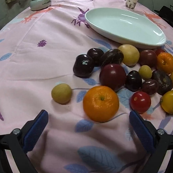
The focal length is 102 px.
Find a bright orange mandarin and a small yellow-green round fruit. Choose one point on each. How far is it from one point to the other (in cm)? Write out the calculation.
Bright orange mandarin: at (101, 103), depth: about 10.8 cm
Small yellow-green round fruit: at (61, 93), depth: about 12.7 cm
Offset across the image: about 4.9 cm
Depth offset = 12.7 - 10.8 = 1.9 cm
Distance = sqrt(offset across the image^2 + depth offset^2) = sqrt(4.9^2 + 1.9^2) = 5.3 cm
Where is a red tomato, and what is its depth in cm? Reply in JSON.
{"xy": [140, 102], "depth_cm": 11.7}
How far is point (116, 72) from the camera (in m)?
0.129
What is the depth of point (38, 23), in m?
0.290
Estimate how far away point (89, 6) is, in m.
0.417
